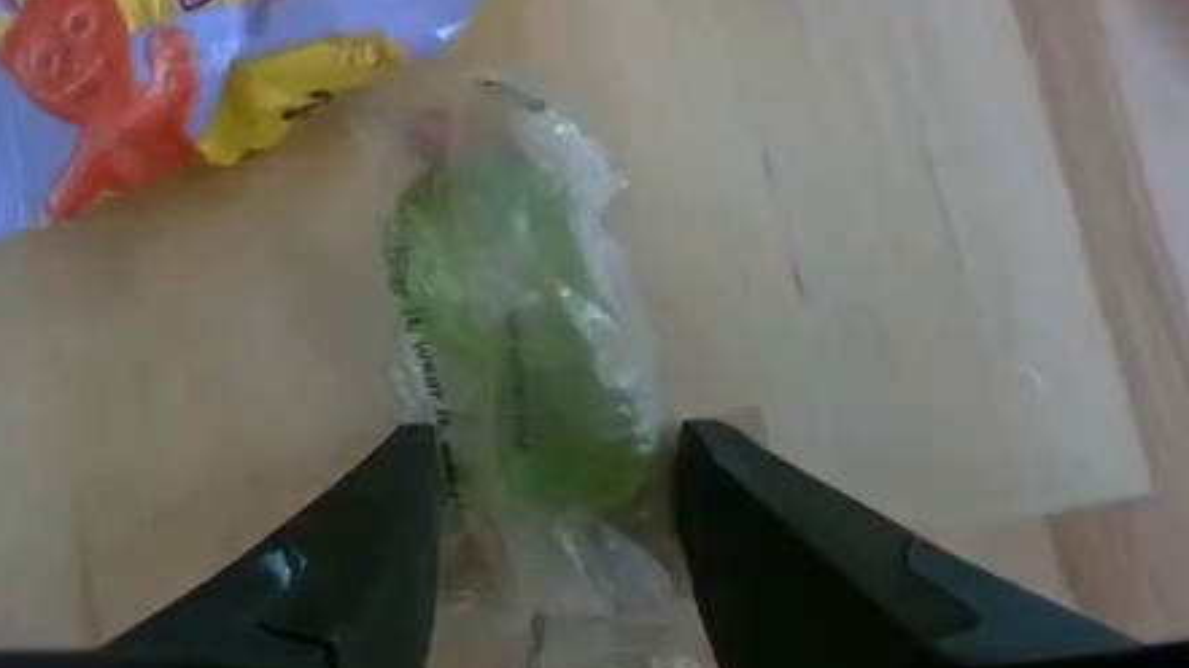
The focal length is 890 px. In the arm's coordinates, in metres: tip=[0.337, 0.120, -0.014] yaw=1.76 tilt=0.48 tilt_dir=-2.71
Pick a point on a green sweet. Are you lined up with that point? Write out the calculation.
Green sweet: pixel (516, 329)
Going straight down, the gripper lands at: (585, 473)
Error right in the picture ~ -0.007 m
Error up in the picture ~ 0.017 m
Picture right, in the arm's axes = (cos(yaw), sin(yaw)) = (cos(1.76), sin(1.76)) = (-0.188, 0.982)
Picture up, in the arm's axes = (-sin(yaw), cos(yaw)) = (-0.982, -0.188)
Move = error right * picture right + error up * picture up = -0.007 * (-0.188, 0.982) + 0.017 * (-0.982, -0.188) = (-0.015, -0.010) m
Target = tip + move = (0.337, 0.120) + (-0.015, -0.010) = (0.322, 0.110) m
Distance to move = sqrt((-0.015)**2 + (-0.010)**2) = 0.018 m
Lined up (within 0.02 m)? 0.018 < 0.02, so yes
